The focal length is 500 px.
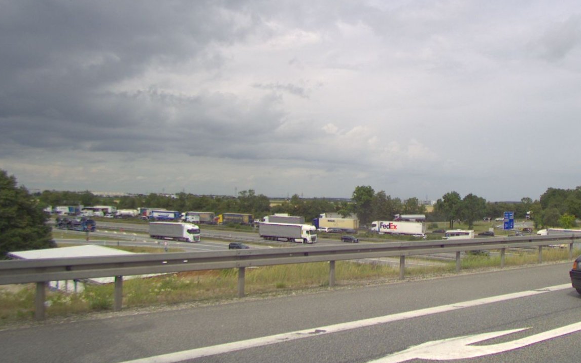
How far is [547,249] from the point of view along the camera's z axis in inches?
627

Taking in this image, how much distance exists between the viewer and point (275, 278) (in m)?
12.1

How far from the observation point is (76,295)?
10287 mm

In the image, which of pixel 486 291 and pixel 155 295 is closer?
pixel 486 291

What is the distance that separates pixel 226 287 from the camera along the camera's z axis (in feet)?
35.1

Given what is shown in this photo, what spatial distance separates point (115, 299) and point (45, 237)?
275 ft

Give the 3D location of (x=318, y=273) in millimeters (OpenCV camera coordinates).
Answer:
(738, 2240, 12746)

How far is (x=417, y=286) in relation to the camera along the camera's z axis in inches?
367

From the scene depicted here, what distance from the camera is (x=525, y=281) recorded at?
9.86m

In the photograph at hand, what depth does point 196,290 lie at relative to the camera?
9892mm

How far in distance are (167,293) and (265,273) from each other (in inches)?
116

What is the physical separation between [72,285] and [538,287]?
9285 millimetres

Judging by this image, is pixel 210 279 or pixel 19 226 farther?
pixel 19 226

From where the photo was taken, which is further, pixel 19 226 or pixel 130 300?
pixel 19 226

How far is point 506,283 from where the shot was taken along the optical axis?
946cm

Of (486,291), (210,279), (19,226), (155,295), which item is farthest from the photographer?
(19,226)

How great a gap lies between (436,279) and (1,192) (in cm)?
8601

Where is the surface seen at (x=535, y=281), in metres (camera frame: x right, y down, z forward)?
(5.06, 1.98, 9.75)

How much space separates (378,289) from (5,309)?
20.2 feet

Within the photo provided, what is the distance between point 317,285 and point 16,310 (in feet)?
16.7

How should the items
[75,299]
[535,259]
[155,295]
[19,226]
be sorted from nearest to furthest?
[155,295], [75,299], [535,259], [19,226]

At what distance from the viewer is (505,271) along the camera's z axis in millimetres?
11383

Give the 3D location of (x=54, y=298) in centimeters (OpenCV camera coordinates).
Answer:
(-427, 209, 991)
